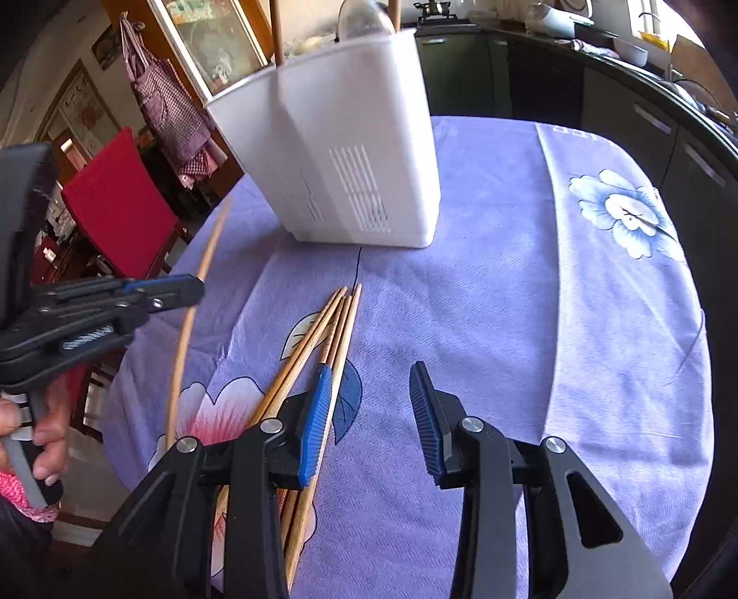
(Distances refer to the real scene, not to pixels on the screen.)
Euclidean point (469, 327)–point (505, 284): 43 mm
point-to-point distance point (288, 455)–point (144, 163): 2373 mm
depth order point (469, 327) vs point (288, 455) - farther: point (469, 327)
